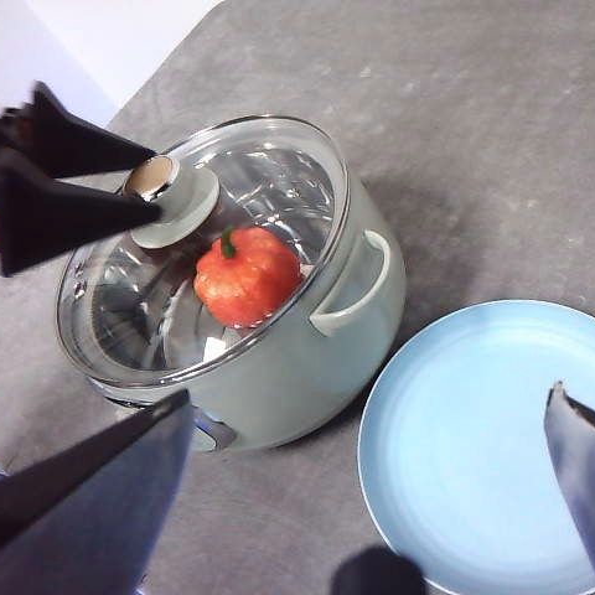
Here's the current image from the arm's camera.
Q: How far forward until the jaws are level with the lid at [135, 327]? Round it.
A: Around 27 cm
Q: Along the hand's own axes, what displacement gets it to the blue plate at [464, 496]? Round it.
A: 6 cm to the right / 18 cm down / 18 cm forward
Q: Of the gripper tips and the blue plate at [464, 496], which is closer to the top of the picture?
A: The gripper tips
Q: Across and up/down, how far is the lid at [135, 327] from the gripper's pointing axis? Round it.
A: 17 cm to the left / 10 cm down
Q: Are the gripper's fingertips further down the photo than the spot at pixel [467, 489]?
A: No
